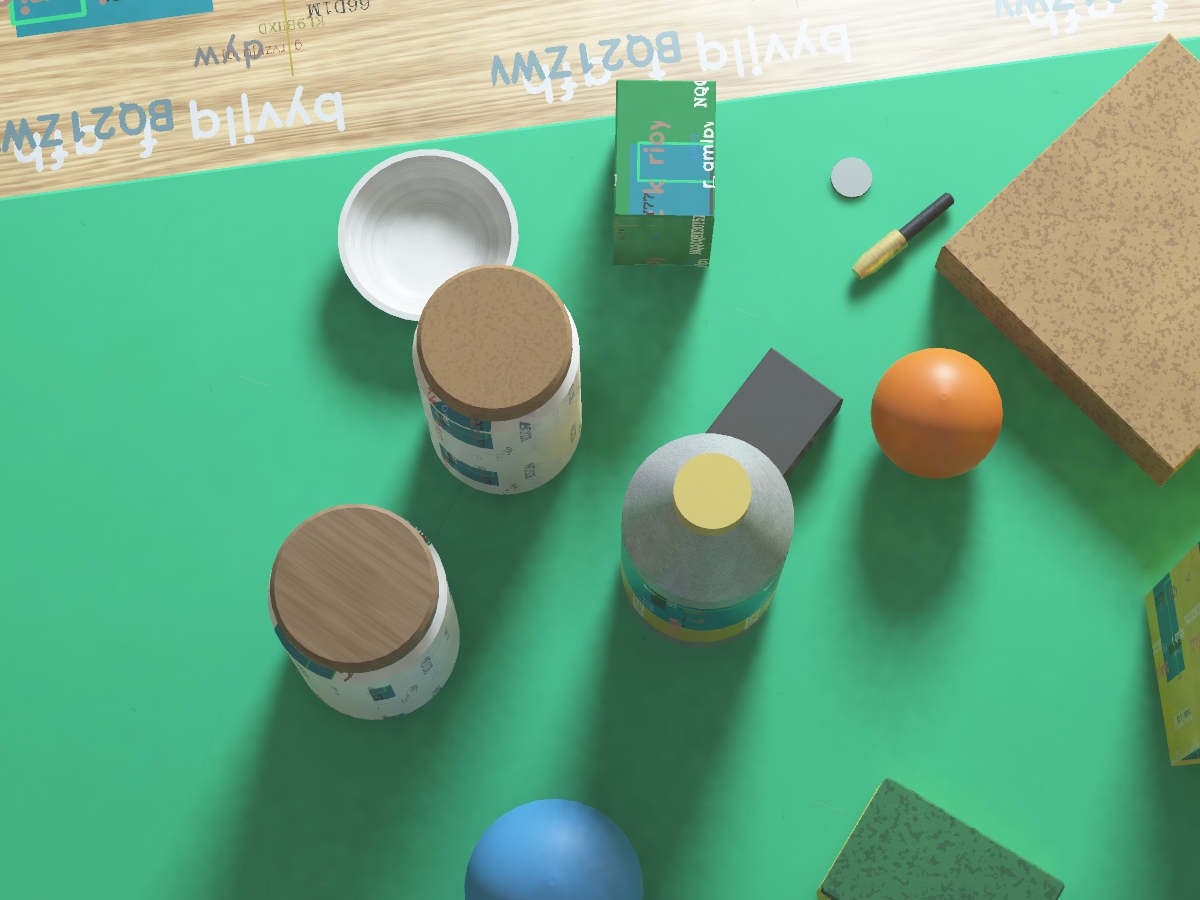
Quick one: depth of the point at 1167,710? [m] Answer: Maybe 1.24m.
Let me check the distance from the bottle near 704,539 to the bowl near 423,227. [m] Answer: Just about 0.25m.
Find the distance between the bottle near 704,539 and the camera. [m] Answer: Depth: 1.13m.
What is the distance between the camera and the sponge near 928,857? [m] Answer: The depth is 1.21m.
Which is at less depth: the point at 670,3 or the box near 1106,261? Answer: Pretty sure it's the box near 1106,261.
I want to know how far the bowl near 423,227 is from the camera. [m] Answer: It's about 1.30m away.
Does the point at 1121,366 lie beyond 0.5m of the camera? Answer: Yes.
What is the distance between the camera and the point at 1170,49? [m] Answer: Its depth is about 1.29m.
